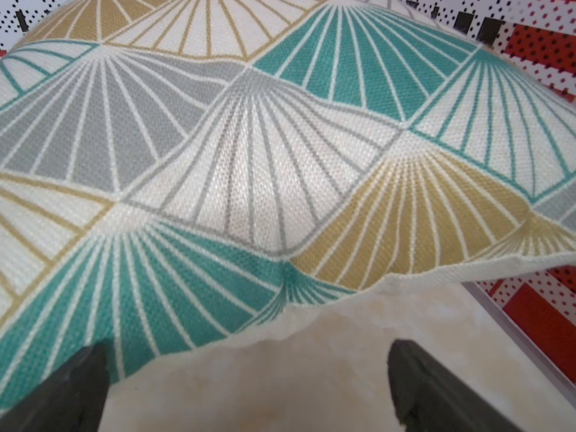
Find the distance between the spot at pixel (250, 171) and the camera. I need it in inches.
4.6 in

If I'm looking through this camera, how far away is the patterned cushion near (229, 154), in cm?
11.5 cm

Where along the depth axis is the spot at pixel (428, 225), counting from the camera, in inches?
5.3 in

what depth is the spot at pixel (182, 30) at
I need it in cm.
12.7 cm

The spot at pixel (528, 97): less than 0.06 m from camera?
No

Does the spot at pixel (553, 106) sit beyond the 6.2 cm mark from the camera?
Yes

